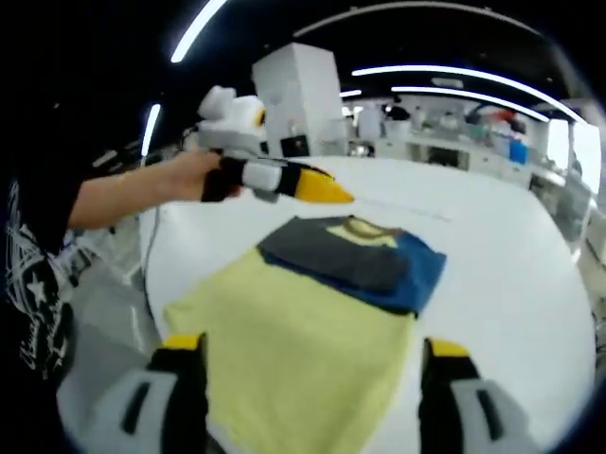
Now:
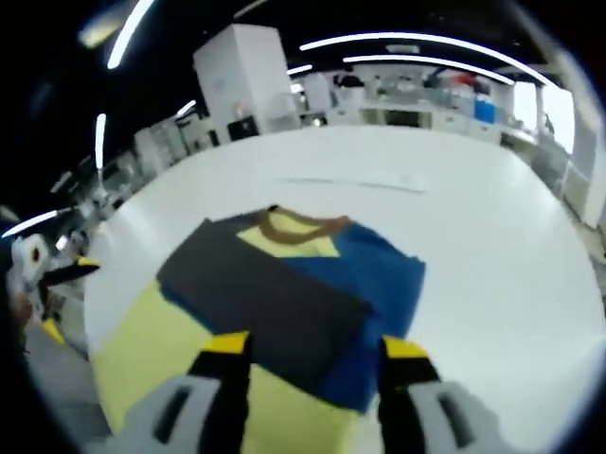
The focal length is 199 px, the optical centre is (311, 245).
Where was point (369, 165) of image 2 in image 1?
[415, 197]
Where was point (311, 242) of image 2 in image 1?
[380, 238]
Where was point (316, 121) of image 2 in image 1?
[360, 147]
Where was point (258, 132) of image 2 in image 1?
[309, 152]
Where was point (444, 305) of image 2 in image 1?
[456, 278]
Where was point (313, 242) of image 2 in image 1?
[382, 238]
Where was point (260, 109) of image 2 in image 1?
[313, 129]
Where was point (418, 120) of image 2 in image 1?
[457, 158]
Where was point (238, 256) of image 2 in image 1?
[331, 241]
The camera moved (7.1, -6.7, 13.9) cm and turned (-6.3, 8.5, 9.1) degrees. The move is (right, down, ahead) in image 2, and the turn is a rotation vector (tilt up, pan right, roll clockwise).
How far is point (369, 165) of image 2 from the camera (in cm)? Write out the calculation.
Same point in image 1: (415, 197)
Lens distortion: too large to triangulate
Depth by eye ≈ 39.4 cm
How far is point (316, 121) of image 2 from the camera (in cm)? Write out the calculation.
Same point in image 1: (360, 147)
Lens distortion: too large to triangulate
Depth by eye ≈ 296.7 cm
